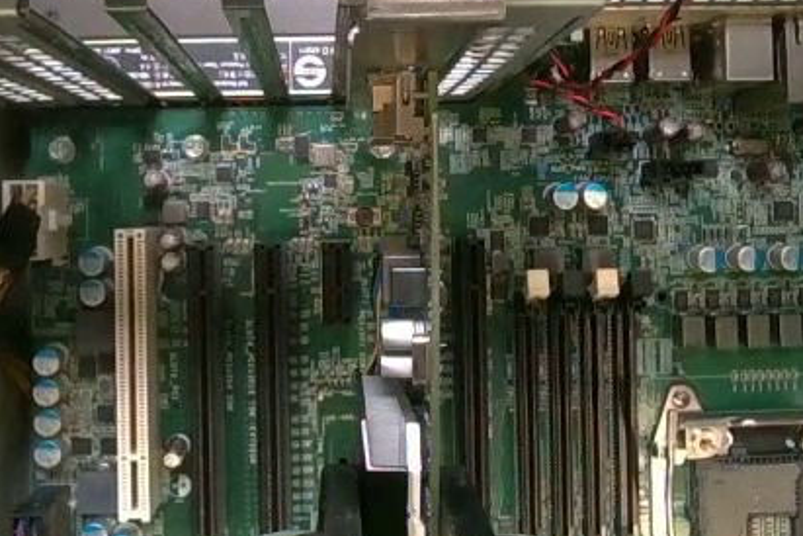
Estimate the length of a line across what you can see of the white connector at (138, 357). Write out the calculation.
Actual span ≈ 8.6 cm
Opposite edges: (136, 227), (141, 521)
Apparent span = √((141 − 136)² + (521 − 227)²) = 294 px
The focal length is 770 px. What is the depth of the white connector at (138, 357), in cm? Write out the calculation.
Depth = focal length × actual span ÷ apparent span = 770 × 8.6 ÷ 294 = 22.5 cm
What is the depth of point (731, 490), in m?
0.24
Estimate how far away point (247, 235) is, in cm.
24.2
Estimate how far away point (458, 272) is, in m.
0.24
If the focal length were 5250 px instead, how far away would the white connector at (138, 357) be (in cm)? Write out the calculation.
Depth = focal length × actual span ÷ apparent span = 5250 × 8.6 ÷ 294 = 153.6 cm
